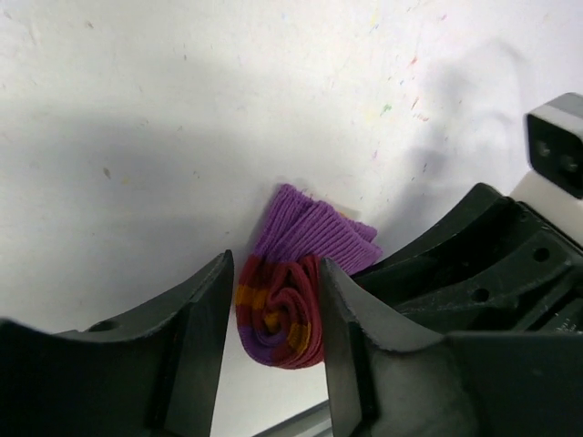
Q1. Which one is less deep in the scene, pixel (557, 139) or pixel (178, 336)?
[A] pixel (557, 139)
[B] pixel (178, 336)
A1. [B]

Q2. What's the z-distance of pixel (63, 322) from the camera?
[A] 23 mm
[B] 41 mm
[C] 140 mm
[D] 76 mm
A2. [C]

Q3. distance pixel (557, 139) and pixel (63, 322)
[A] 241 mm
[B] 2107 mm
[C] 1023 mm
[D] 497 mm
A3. [A]

